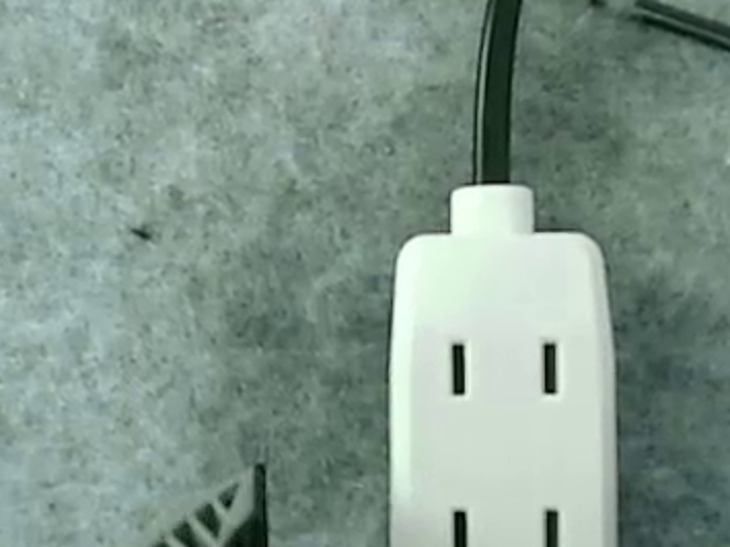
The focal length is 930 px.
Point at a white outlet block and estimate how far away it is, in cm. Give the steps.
Pixel: (504, 416)
Opposite edges: (391, 393), (613, 393)
Apparent span = 613 − 391 = 222 px
Actual span ≈ 2.7 cm
Distance from the camera = focal length × actual span / apparent span = 930 × 2.7 / 222 = 11.3 cm
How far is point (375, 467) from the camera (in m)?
0.142
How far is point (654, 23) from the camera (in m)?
0.141
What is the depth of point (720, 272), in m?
0.141
